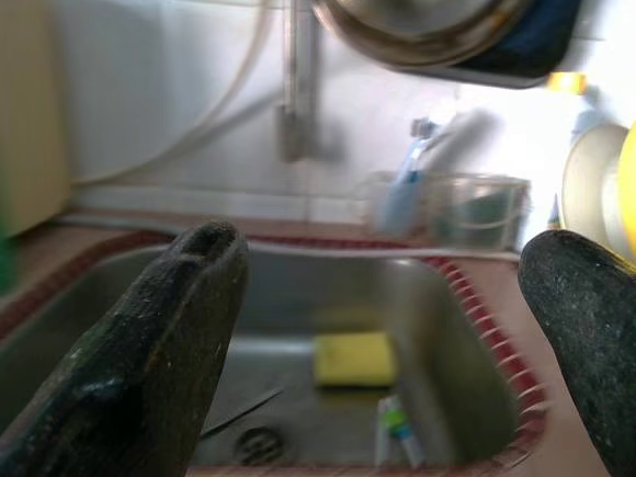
Trimming the image upward from its lower edge, which of the yellow sponge or the round drain is the first to be trimmed off? -> the round drain
If this photo were rotated 180 degrees, which would then sit nearer the top edge, the yellow sponge or the round drain? -> the round drain
